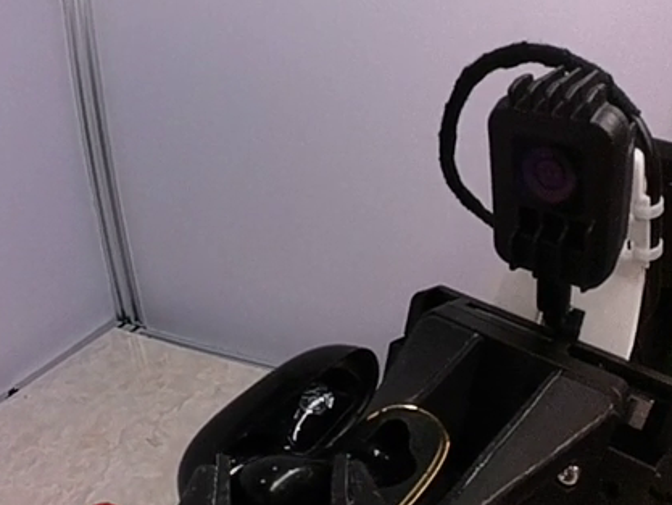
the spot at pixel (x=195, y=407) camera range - 0.652 metres
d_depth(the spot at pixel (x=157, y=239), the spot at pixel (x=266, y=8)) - 0.206 metres
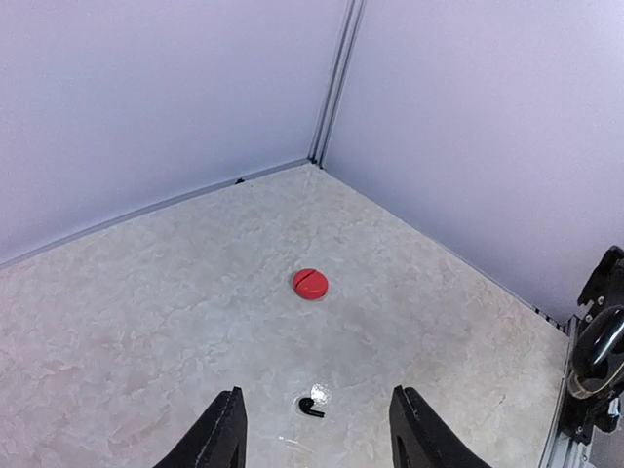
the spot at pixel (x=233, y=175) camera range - 0.714 metres
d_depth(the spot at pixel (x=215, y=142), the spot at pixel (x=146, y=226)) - 0.112 metres
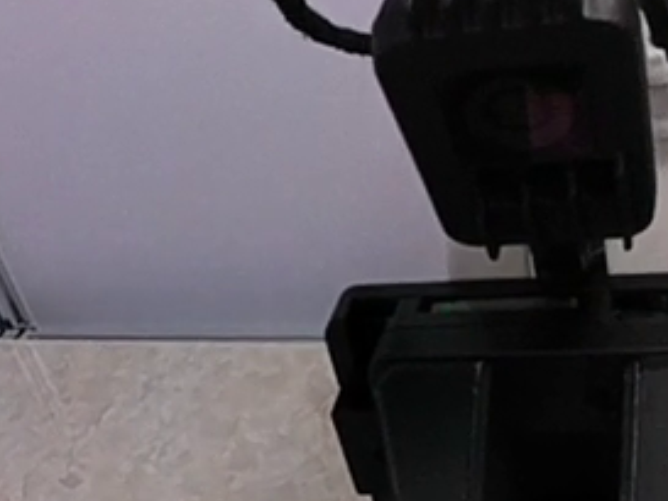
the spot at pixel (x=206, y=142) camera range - 0.733 metres
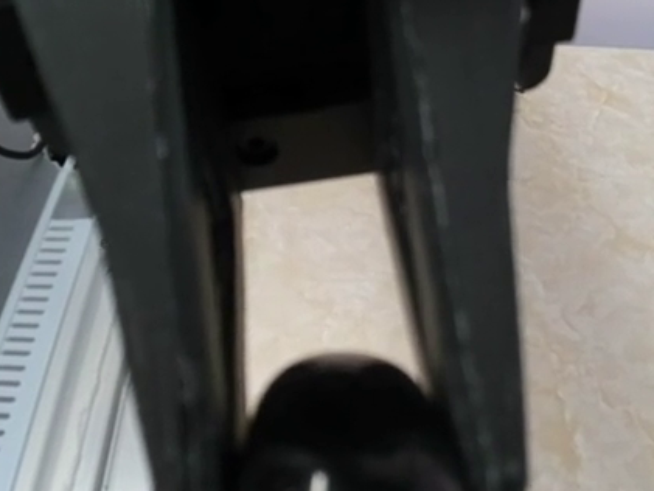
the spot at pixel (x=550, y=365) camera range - 0.436 metres
